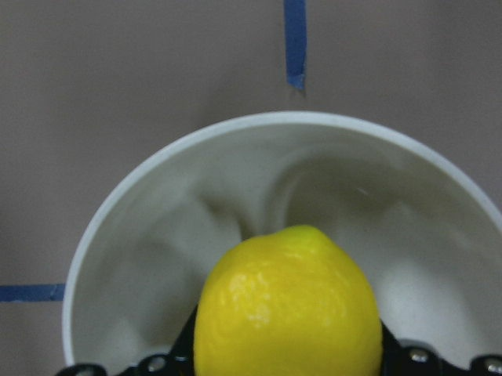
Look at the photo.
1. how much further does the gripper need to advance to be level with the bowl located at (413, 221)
~0.8 inches
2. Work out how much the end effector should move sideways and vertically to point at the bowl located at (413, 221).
right by 2.6 inches / up by 1.6 inches
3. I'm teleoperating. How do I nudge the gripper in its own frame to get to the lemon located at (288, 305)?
right by 0.0 inches / up by 0.9 inches / back by 1.5 inches
